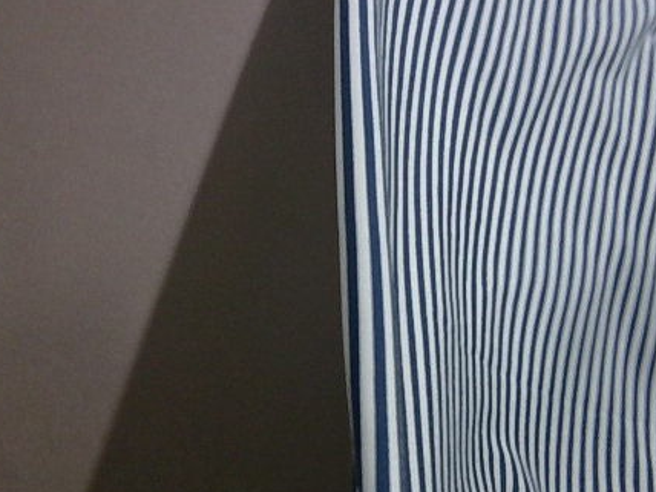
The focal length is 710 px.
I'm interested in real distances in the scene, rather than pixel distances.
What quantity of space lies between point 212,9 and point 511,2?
133 mm

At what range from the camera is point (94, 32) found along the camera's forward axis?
0.272 m

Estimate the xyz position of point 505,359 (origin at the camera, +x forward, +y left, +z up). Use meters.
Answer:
(0.291, -0.073, -0.047)

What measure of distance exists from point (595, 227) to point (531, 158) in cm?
4.2

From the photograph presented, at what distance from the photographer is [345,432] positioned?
0.277 meters

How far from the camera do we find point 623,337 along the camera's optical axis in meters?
0.306

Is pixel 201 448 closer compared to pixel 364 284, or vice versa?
pixel 364 284

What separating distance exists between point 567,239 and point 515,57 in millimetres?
84

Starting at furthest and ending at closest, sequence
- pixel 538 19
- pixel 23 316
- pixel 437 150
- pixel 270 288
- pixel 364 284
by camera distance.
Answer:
pixel 538 19, pixel 437 150, pixel 270 288, pixel 23 316, pixel 364 284

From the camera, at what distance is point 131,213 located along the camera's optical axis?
265 mm

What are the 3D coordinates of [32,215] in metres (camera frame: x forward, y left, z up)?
(0.250, 0.102, 0.010)

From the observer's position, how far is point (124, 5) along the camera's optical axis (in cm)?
27.8

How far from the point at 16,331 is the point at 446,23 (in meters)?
0.214

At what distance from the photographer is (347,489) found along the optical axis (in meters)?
0.272

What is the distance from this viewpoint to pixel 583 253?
1.010 feet

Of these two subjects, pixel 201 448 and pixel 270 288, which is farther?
pixel 270 288

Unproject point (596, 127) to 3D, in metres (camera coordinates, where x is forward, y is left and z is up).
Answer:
(0.323, -0.121, 0.053)

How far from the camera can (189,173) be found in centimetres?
27.7

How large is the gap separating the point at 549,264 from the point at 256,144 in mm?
133

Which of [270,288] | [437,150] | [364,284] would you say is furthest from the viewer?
[437,150]

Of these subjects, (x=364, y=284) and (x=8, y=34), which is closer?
(x=364, y=284)

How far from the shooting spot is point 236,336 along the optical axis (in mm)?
270

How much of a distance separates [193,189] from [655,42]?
230mm
